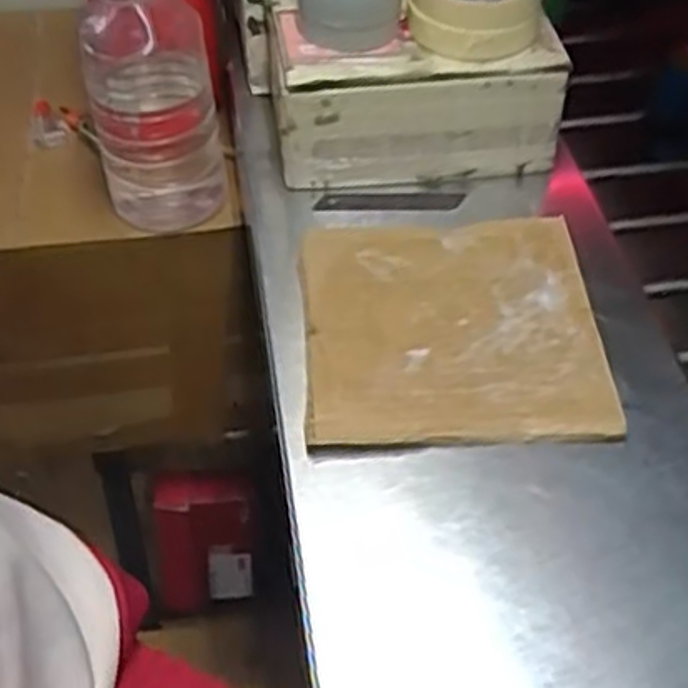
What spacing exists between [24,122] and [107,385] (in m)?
0.249

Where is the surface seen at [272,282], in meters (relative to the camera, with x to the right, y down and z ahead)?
(-0.045, -0.040, 0.627)

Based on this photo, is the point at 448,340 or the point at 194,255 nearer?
the point at 448,340

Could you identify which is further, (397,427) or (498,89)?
(498,89)

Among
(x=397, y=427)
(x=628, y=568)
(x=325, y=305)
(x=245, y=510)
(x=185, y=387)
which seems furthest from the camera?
(x=245, y=510)

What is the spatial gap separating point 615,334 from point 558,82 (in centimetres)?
17.7

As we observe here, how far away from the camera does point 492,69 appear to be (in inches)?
24.99

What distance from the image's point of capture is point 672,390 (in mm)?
565

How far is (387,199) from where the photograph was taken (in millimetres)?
668

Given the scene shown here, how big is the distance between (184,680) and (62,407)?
59.8 centimetres

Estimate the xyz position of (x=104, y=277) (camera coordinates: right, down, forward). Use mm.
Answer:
(-194, -55, 805)

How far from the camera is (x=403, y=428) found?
0.536 meters

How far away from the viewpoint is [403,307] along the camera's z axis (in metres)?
0.592

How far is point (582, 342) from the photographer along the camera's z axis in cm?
57.4

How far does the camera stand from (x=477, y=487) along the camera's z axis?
0.516 m

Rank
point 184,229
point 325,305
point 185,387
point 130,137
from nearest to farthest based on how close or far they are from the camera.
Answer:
1. point 325,305
2. point 130,137
3. point 184,229
4. point 185,387

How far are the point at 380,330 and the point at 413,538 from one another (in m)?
0.132

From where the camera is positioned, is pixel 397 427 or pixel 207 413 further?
pixel 207 413

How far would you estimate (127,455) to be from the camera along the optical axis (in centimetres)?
102.4

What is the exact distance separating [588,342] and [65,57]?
0.580m

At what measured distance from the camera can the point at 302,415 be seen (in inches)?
21.40

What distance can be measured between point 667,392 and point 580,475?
86 millimetres

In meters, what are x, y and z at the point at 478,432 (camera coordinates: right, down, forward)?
(0.074, 0.048, 0.536)
